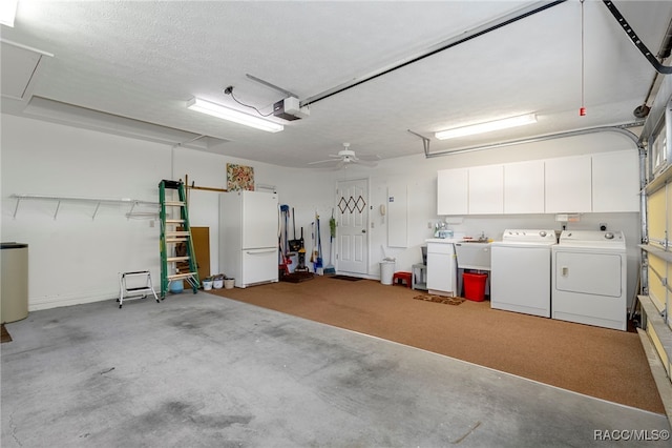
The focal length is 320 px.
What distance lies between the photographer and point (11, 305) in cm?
406

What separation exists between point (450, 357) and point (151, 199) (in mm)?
5501

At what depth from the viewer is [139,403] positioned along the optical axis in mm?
2277

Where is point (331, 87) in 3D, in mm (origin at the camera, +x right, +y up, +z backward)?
(-52, 1490, -3461)

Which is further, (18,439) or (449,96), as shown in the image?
(449,96)

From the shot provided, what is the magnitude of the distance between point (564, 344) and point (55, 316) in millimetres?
6394

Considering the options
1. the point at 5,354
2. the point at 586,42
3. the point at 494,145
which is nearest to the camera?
the point at 586,42

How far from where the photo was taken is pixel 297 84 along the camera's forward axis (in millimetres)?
3377

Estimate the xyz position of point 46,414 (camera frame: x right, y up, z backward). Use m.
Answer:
(-1.96, -1.29, -2.14)

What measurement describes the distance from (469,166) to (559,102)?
2.20 meters

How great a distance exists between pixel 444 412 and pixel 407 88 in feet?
9.98

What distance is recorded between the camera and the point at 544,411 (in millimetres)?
2174

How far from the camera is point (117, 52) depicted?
277 cm

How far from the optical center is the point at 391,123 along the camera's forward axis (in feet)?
15.2

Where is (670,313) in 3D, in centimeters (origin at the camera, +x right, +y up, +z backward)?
(277, -74, -261)

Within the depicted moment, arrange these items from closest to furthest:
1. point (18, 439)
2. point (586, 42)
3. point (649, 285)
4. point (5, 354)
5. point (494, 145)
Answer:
point (18, 439), point (586, 42), point (5, 354), point (649, 285), point (494, 145)

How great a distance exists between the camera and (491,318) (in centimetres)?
438

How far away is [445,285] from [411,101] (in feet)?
11.0

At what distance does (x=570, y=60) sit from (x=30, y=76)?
207 inches

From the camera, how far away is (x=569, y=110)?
4.07m

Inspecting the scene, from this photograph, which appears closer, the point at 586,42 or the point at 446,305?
the point at 586,42

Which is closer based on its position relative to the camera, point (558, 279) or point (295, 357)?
point (295, 357)

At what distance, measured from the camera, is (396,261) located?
711 centimetres
